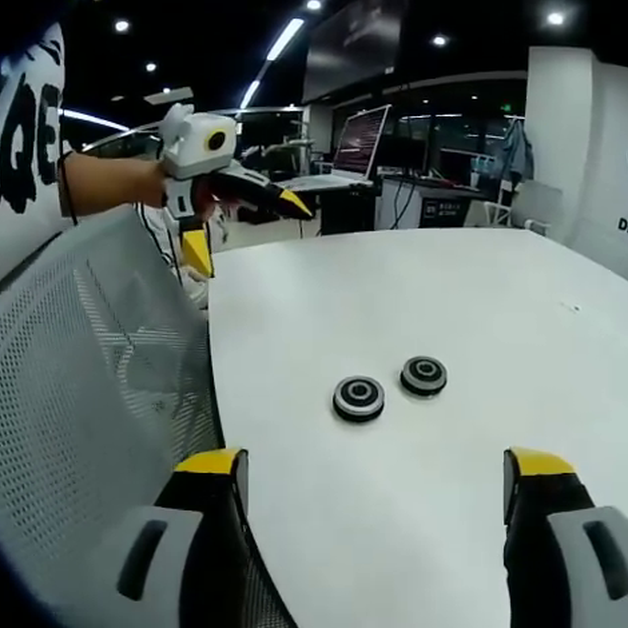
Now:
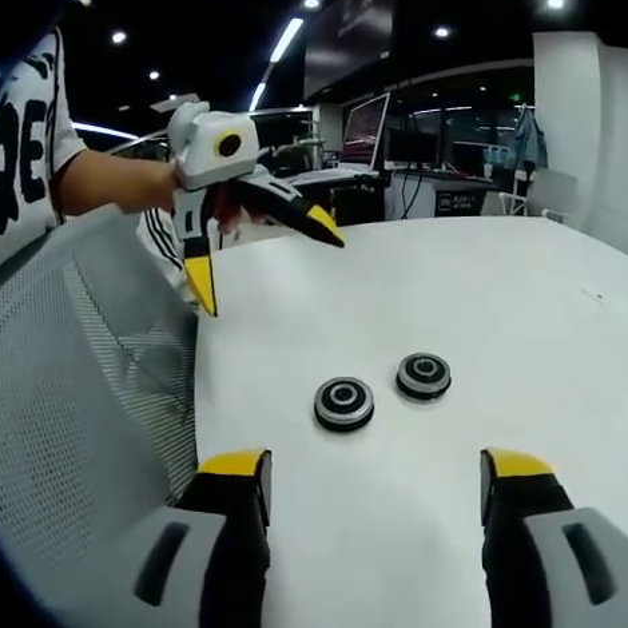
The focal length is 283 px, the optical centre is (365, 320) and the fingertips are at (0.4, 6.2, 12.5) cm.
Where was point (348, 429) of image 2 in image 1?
[363, 420]
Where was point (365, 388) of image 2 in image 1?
[377, 385]
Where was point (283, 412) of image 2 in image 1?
[301, 405]
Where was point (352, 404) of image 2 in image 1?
[367, 398]
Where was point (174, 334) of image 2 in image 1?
[185, 335]
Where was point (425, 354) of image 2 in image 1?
[425, 357]
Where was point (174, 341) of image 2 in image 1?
[183, 342]
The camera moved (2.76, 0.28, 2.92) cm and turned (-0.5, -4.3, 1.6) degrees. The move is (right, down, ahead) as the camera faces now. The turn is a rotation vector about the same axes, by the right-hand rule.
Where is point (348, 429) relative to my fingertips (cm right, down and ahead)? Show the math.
Match in image 1: (363, 420)
Lens distortion: small
Without the rotation = (363, 420) rotated by (0.5, 4.3, -1.6) degrees = (387, 417)
Disparity in x = 387 - 348 = 39 px
Pixels from centre = 387 - 365 = 22 px
Depth = (focal length * move right - pixels from centre * move ahead) / disparity = (283 * 2.76 - 22 * 2.92) / 39 = (781.08 - 64.24) / 39 = 716.84 / 39 = 18.4 cm
Right of the camera ~ -1.1 cm
Down from the camera ~ 7.5 cm
From the fingertips = (right, down, depth) - fingertips = (-1.1, 7.5, 18.4) - (0.4, 6.2, 12.5) = (-1.5, 1.3, 5.9) cm
Between the fingers? no
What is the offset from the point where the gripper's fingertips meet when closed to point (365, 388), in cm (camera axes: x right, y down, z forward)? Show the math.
Match in image 1: (377, 385)
Lens distortion: small
Without the rotation = (377, 385) rotated by (0.5, 4.3, -1.6) degrees = (400, 382)
Disparity in x = 400 - 365 = 35 px
Pixels from centre = 400 - 365 = 35 px
Depth = (focal length * move right - pixels from centre * move ahead) / disparity = (283 * 2.76 - 35 * 2.92) / 35 = (781.08 - 102.2) / 35 = 678.88 / 35 = 19.4 cm
Right of the camera = (x - centre x) * depth / focal length = (365 - 365) * 19.4 / 283 = 0.0 cm
Down from the camera = (y - centre y) * depth / focal length = (388 - 320) * 19.4 / 283 = 4.7 cm
From the fingertips = (right, down, depth) - fingertips = (0.0, 4.7, 19.4) - (0.4, 6.2, 12.5) = (-0.4, -1.5, 6.9) cm
Between the fingers? no
